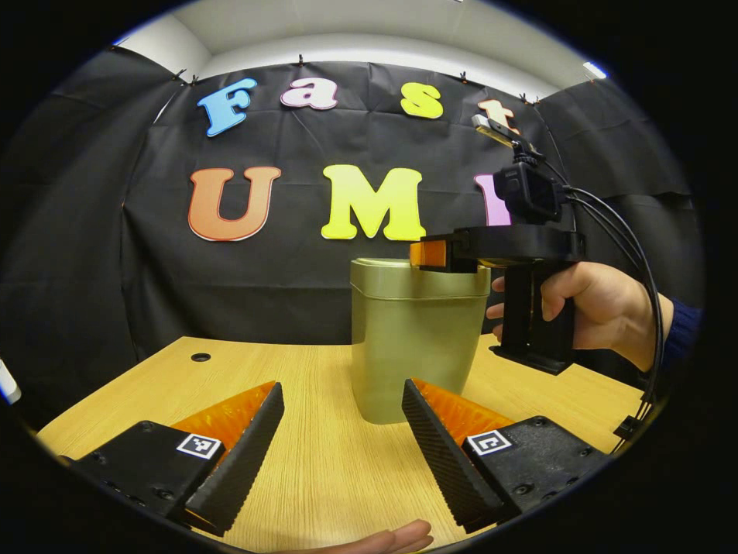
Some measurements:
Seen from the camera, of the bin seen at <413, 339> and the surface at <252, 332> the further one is the surface at <252, 332>.
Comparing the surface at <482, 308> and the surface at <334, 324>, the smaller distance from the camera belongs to the surface at <482, 308>.
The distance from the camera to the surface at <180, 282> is five hundred eighty-five millimetres.
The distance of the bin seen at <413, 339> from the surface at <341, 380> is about two hundred forty-three millimetres.
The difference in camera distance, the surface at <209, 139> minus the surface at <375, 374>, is three hundred fifteen millimetres.
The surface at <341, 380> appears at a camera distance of four hundred fifty millimetres.
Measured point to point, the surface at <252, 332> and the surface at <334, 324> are two hundred forty-nine millimetres apart.
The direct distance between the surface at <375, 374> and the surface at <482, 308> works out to one hundred seventy-six millimetres.
